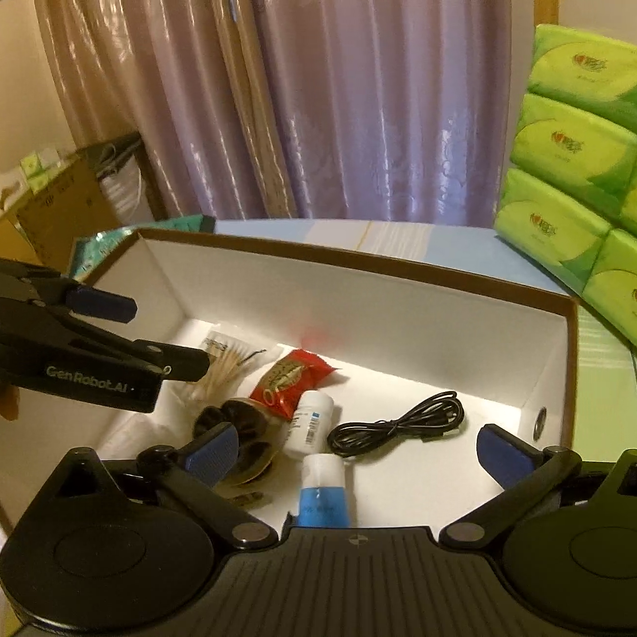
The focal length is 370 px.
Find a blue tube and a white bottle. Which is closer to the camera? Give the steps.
Blue tube: pixel (323, 495), depth ~ 20.7 cm
White bottle: pixel (312, 422), depth ~ 24.2 cm
Depths: 20.7 < 24.2
Closer to the camera: blue tube
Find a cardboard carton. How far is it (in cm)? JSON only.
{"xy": [60, 196], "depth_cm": 78.1}
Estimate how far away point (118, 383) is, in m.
0.119
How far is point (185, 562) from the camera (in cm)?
4.6
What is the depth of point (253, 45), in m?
0.824
